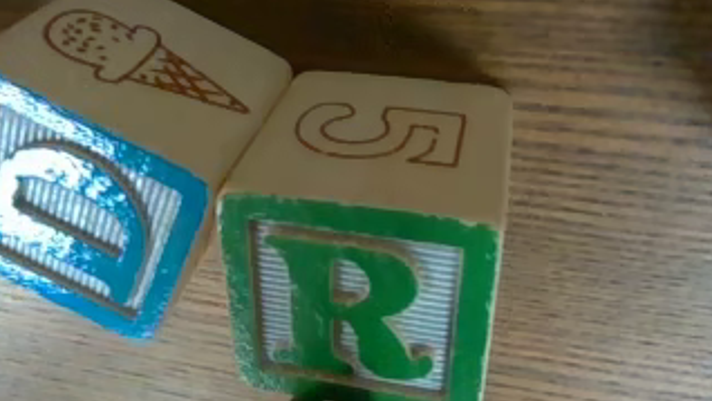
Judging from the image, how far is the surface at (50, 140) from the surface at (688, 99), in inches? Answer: 3in
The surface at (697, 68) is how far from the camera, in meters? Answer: 0.09m
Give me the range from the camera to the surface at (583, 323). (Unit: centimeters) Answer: 11cm
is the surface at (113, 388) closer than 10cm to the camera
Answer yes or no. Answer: No
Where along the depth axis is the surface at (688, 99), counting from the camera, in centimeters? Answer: 9cm
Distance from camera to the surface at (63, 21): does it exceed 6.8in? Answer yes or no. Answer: No
